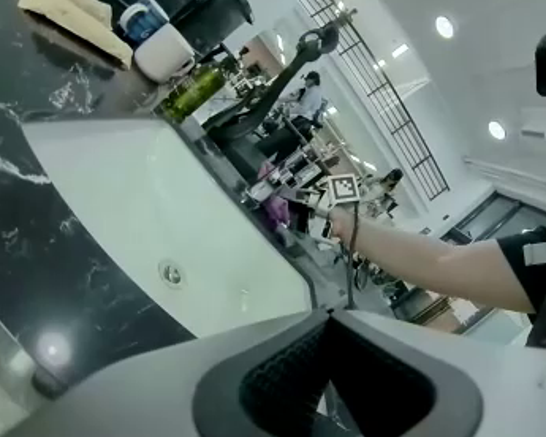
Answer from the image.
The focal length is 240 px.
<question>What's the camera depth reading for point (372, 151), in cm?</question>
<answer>560 cm.</answer>
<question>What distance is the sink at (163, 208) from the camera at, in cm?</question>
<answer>28 cm.</answer>
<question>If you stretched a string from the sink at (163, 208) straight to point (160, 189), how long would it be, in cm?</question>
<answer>3 cm.</answer>
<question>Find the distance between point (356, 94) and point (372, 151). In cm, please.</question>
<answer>152 cm.</answer>
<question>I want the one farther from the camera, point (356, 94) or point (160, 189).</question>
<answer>Point (356, 94).</answer>
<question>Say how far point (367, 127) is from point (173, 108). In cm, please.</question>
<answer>590 cm.</answer>
